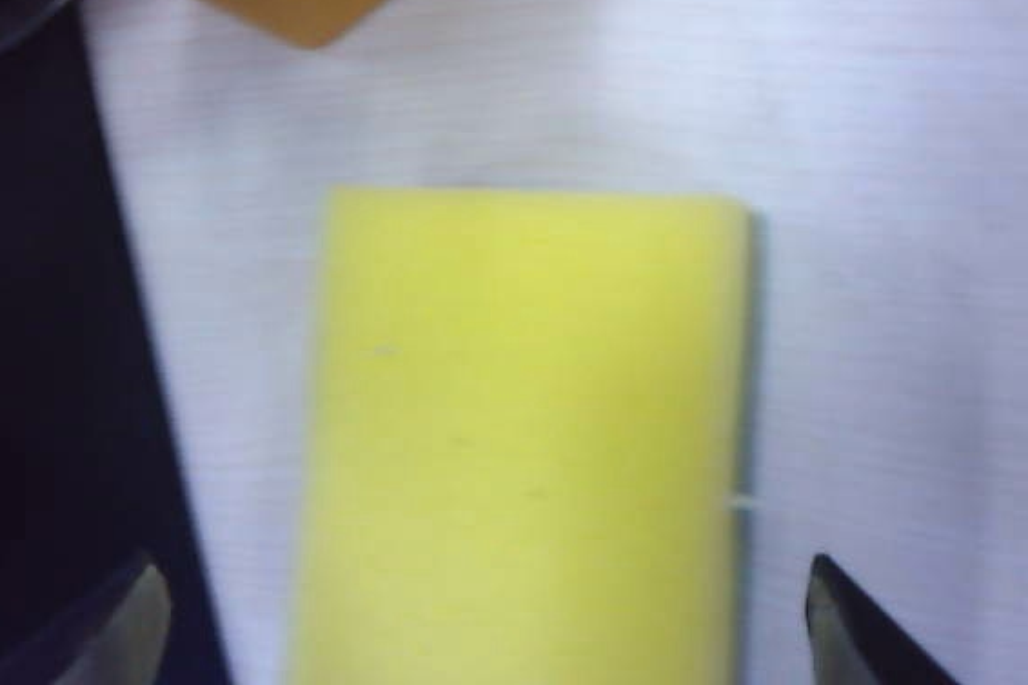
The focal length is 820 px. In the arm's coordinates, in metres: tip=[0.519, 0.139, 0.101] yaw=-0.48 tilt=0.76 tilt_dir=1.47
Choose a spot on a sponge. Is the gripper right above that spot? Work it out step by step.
Sponge: pixel (522, 440)
Spot straight below the gripper: (553, 531)
Error right in the picture ≈ -0.005 m
Error up in the picture ≈ 0.012 m
Picture right, in the arm's axes = (cos(yaw), sin(yaw)) = (cos(-0.48), sin(-0.48)) = (0.887, -0.462)
Picture up, in the arm's axes = (-sin(yaw), cos(yaw)) = (0.462, 0.887)
Move = error right * picture right + error up * picture up = -0.005 * (0.887, -0.462) + 0.012 * (0.462, 0.887) = (0.001, 0.013) m
New position = tip + move = (0.519, 0.139) + (0.001, 0.013) = (0.520, 0.152) m
Distance to move = sqrt(0.001^2 + 0.013^2) = 0.013 m
Lined up (within 0.02 m)? 0.013 < 0.02, so yes
